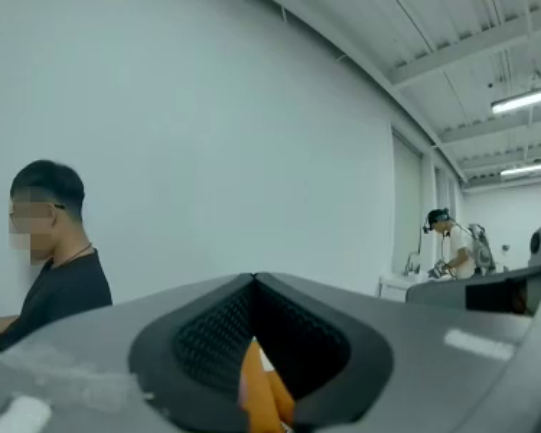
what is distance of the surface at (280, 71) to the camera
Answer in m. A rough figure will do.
1.19

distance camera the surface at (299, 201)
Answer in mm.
1262

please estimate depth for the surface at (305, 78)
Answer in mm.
1320

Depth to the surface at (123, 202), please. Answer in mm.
735

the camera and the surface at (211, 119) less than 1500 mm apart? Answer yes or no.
yes

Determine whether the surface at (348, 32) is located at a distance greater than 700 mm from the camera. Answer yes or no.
yes

